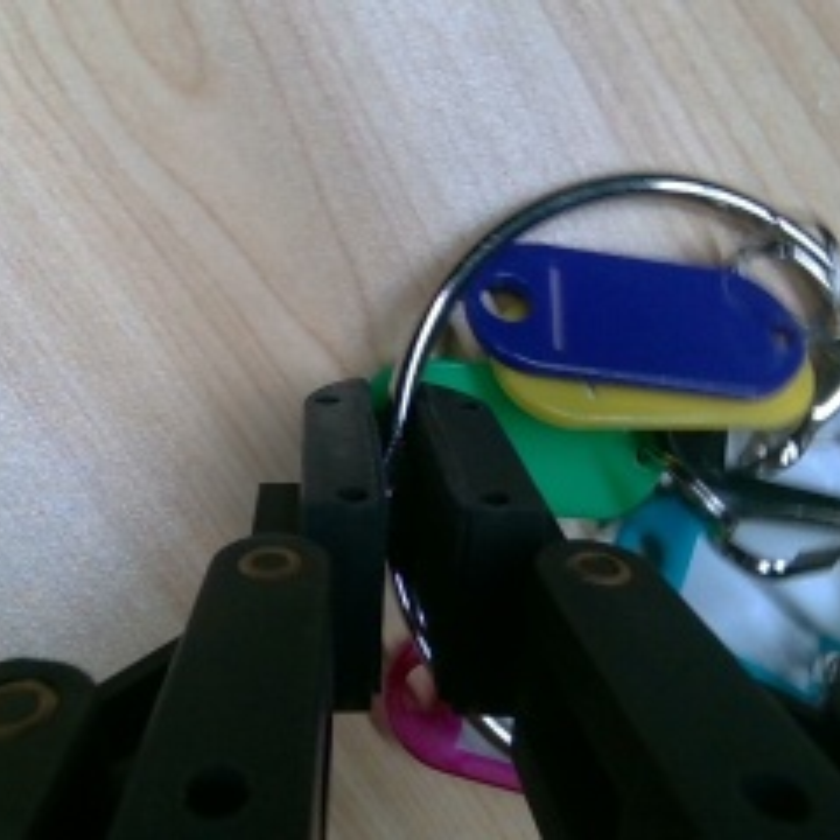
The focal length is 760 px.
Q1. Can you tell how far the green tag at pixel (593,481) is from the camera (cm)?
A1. 11.4 cm

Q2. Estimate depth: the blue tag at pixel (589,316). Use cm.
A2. 10.4 cm

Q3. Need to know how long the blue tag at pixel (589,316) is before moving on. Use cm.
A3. 4.8 cm

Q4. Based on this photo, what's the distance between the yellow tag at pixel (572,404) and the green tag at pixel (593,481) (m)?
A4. 0.017 m

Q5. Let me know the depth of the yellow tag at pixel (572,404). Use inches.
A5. 4.1 in

